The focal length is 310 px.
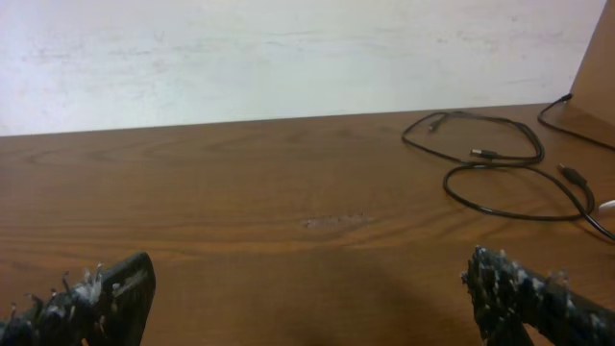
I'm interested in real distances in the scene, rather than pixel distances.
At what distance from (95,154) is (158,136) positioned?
0.340 feet

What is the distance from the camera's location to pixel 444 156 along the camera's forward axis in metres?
0.47

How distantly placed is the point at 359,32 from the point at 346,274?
42.2cm

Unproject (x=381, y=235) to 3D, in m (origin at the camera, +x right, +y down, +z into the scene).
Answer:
(0.084, 0.070, 0.338)

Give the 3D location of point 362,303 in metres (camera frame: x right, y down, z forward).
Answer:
(0.051, 0.115, 0.271)

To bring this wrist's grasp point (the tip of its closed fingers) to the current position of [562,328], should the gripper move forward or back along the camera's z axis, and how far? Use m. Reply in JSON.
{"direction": "back", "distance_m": 0.034}

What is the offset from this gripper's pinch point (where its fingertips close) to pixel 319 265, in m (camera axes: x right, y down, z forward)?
(0.015, 0.058, 0.213)

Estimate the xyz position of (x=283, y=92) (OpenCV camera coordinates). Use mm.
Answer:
(-39, -149, 592)

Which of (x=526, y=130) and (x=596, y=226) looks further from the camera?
(x=526, y=130)

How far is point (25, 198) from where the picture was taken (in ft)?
1.40

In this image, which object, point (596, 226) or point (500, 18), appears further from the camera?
point (500, 18)

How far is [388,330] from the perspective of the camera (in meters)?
0.25

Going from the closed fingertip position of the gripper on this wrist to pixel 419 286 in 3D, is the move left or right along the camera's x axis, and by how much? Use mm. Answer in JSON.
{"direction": "right", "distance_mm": 105}

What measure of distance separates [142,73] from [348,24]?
37.7 cm

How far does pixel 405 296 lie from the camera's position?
0.27 metres

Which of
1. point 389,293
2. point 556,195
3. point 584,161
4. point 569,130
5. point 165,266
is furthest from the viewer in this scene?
point 569,130

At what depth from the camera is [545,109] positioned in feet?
1.94

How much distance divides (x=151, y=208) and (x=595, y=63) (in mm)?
781

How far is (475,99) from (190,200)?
0.56 metres

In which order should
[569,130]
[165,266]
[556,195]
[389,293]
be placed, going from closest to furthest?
1. [389,293]
2. [165,266]
3. [556,195]
4. [569,130]

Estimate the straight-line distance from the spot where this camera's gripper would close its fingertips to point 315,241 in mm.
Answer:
244

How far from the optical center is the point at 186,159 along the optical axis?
0.50 m

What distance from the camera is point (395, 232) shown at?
34.1 cm

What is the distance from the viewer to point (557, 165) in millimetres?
435

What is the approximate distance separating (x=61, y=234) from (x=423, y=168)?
1.535 ft

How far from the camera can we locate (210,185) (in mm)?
434

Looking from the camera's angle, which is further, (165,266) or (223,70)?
(223,70)
